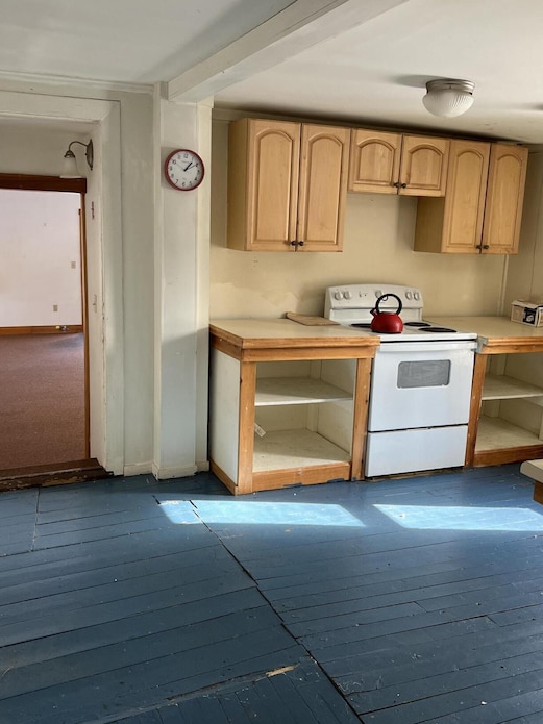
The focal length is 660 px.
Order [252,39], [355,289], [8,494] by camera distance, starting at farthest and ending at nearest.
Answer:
[355,289] > [8,494] > [252,39]

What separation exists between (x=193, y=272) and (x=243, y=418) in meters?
0.92

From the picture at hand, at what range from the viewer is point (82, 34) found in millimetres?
2729

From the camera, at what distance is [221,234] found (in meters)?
4.39

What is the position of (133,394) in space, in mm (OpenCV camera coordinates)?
(-845, 198, 4084)

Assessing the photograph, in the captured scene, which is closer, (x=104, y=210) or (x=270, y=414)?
(x=104, y=210)

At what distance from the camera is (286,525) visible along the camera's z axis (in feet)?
11.5

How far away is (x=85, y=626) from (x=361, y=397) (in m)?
2.13

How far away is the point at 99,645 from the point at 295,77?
2.73 m

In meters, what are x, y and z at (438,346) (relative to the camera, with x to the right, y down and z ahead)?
(1.05, -0.10, 4.18)

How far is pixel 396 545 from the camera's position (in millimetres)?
3339

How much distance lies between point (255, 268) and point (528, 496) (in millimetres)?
2281

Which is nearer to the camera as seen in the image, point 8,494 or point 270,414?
point 8,494

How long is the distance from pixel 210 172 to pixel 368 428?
6.08 feet

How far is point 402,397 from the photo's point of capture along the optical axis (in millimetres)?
4166

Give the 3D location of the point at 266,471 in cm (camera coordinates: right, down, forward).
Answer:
(-3, 65, 395)

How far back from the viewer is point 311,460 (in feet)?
13.7

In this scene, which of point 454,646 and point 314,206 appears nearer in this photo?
point 454,646

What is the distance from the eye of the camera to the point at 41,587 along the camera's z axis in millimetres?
2835

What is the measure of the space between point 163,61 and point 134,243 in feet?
3.53

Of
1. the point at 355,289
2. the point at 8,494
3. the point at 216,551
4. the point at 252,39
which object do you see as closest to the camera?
the point at 252,39

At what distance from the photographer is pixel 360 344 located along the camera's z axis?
13.1 ft

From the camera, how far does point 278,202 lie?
13.4ft
